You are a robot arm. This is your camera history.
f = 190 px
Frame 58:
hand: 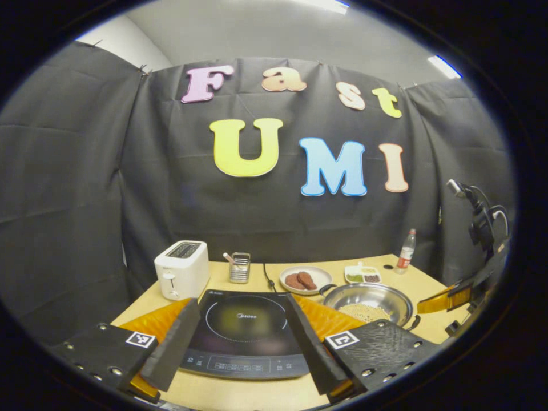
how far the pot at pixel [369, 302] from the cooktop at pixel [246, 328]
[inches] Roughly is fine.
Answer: approx 17 inches
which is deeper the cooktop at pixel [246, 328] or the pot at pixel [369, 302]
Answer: The pot.
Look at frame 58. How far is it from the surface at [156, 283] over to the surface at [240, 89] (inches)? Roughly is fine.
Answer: approx 45 inches
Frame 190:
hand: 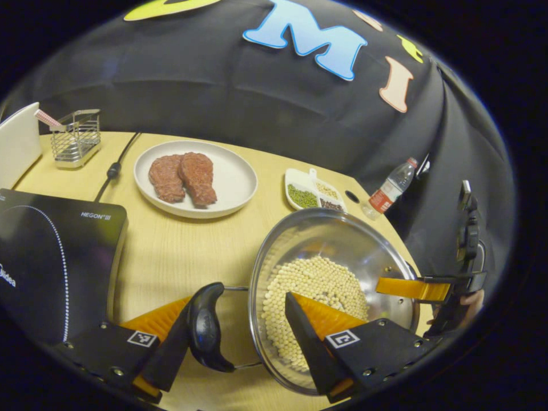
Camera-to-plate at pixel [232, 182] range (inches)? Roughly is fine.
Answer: Its depth is about 13 inches.
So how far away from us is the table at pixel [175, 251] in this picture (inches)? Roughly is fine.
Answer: 7 inches.
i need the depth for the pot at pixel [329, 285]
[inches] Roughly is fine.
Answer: Roughly 9 inches from the viewpoint.
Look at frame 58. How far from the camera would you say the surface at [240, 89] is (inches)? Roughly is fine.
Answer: The surface at [240, 89] sits about 31 inches away.
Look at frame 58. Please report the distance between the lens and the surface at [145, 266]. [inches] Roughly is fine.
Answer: Its depth is about 31 inches.
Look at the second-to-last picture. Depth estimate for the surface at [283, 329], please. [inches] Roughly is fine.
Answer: Somewhere near 14 inches.
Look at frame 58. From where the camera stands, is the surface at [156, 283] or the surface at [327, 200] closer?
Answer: The surface at [156, 283] is closer.
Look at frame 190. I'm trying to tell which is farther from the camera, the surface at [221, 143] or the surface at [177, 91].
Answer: That would be the surface at [221, 143].
